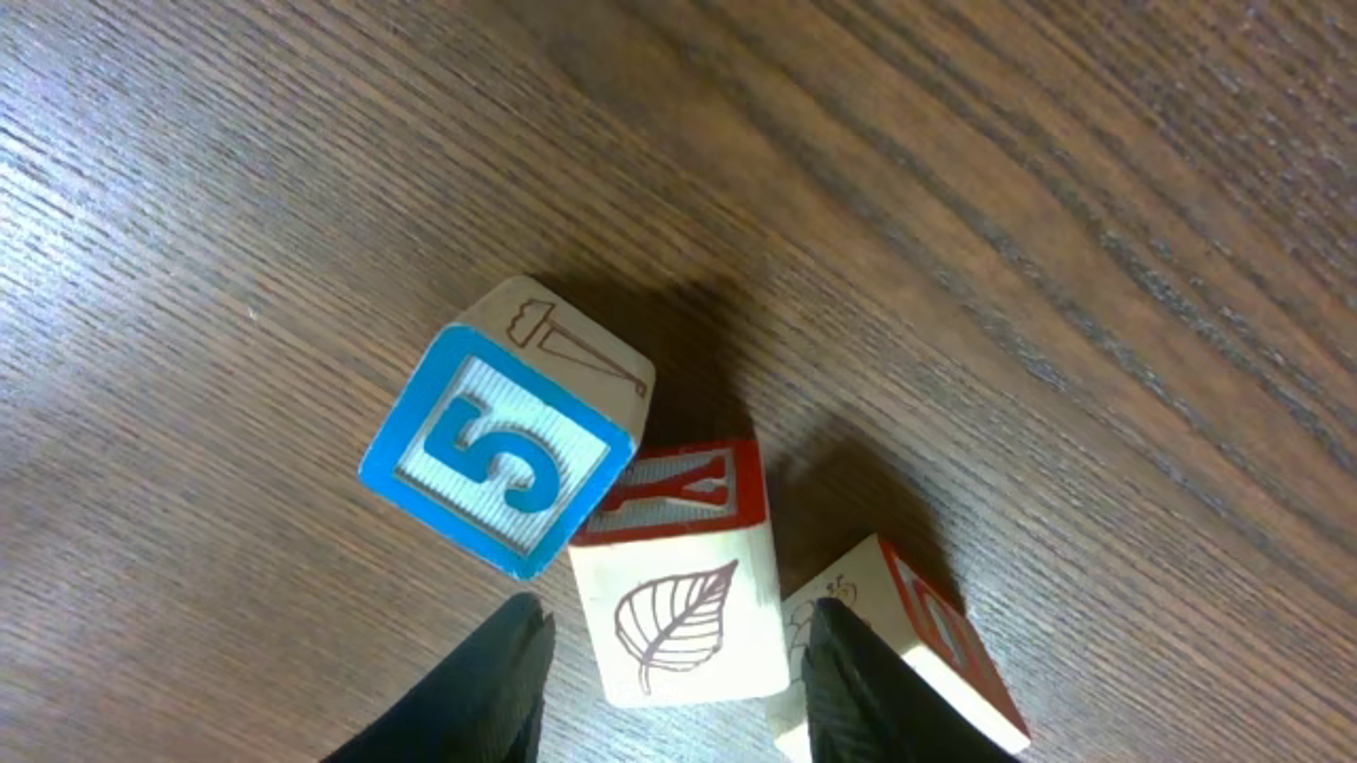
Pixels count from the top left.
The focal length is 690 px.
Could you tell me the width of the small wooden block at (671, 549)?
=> about 0.029 m
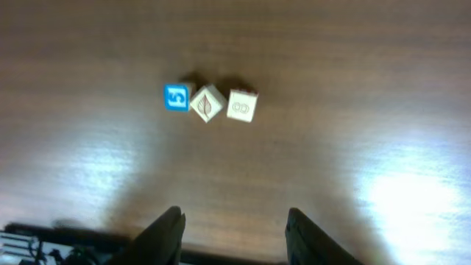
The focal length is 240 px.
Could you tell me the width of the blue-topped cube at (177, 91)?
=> about 0.033 m
